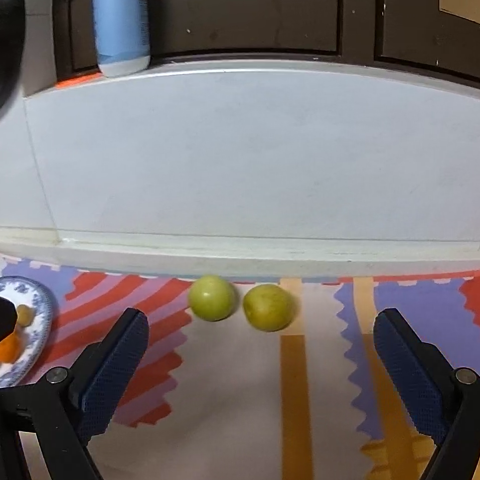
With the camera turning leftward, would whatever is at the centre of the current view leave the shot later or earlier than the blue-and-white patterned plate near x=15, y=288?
earlier
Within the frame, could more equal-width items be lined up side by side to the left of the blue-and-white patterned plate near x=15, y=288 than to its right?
no
